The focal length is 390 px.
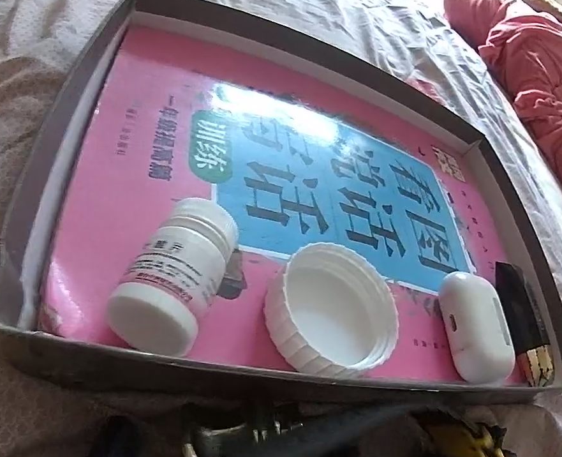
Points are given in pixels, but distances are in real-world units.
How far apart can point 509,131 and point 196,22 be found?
515 mm

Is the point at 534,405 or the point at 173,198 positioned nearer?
the point at 173,198

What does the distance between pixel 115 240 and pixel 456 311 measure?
15.6 centimetres

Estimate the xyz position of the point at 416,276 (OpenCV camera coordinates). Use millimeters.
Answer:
(71, 22, 198)

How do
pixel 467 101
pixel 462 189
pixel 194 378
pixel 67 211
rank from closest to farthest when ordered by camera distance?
pixel 194 378 < pixel 67 211 < pixel 462 189 < pixel 467 101

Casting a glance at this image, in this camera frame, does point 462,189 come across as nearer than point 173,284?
No

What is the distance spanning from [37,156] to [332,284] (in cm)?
11.1

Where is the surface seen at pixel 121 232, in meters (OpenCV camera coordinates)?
(-0.056, 0.000, 0.133)

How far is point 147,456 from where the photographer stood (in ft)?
0.317

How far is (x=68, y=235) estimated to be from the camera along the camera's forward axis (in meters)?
0.121

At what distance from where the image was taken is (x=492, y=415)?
0.580 ft

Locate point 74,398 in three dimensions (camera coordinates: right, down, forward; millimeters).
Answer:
(-57, 45, 91)

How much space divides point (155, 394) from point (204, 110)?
0.469 feet

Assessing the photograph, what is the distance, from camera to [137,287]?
0.316 feet

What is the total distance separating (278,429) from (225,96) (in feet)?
0.569

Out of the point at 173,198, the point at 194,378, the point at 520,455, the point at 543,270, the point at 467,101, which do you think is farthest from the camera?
the point at 467,101

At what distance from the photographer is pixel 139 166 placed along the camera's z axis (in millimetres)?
154

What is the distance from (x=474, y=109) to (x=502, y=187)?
0.268 meters

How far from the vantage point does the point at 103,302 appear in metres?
0.111

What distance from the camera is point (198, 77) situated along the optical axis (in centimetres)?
21.2

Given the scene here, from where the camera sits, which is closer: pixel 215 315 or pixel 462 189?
pixel 215 315

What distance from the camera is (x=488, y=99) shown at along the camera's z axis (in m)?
0.564

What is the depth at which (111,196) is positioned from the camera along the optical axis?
0.139 meters
